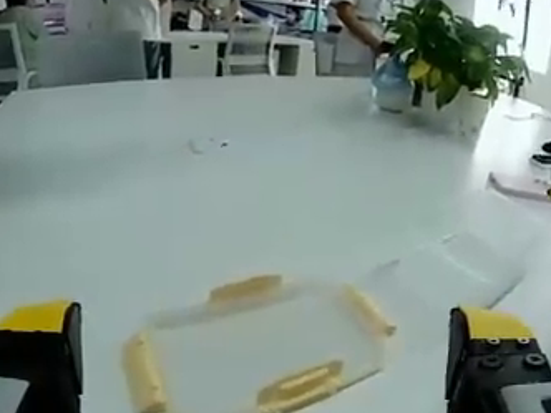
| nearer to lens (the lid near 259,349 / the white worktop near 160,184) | the lid |
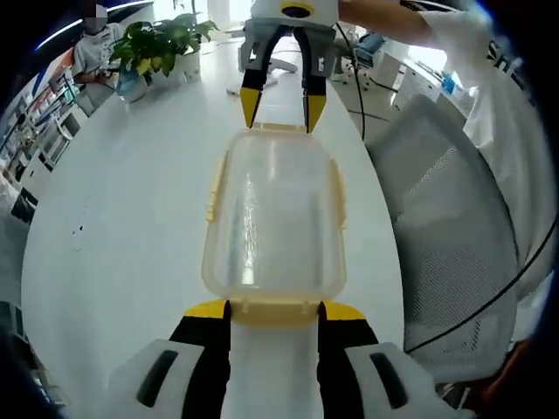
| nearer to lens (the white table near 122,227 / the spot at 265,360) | the spot at 265,360 |
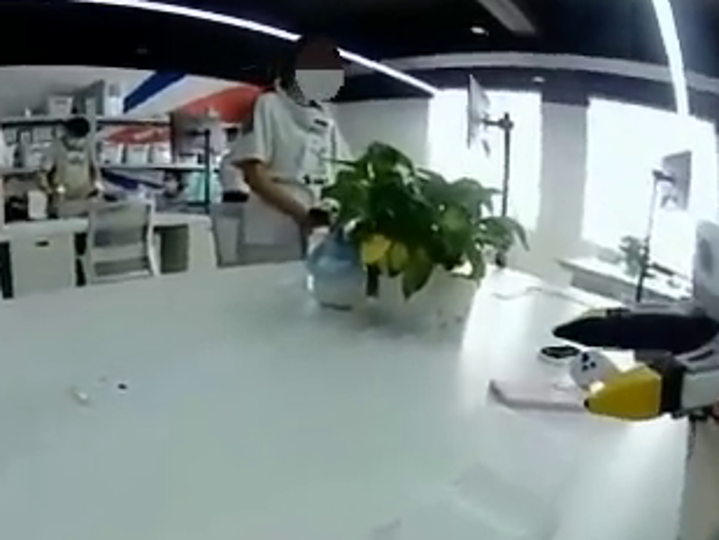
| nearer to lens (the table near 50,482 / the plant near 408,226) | the table |
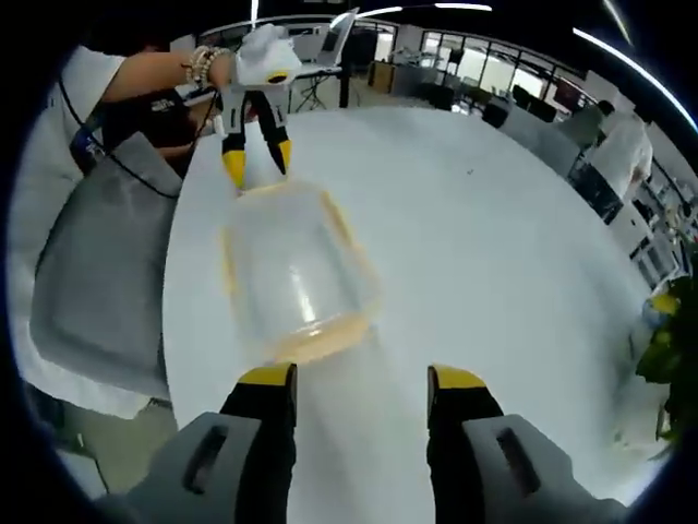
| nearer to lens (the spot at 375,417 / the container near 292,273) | the spot at 375,417 |
